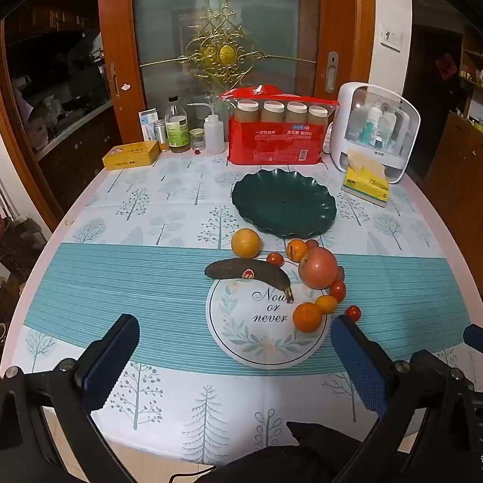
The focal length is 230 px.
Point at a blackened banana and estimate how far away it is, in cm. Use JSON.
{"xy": [261, 270], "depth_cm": 37.2}
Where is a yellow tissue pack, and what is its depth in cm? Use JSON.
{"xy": [364, 180], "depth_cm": 51.3}
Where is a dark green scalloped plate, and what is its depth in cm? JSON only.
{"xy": [284, 203], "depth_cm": 51.7}
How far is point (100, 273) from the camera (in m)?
0.399
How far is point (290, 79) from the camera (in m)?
0.615
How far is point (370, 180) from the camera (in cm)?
50.9
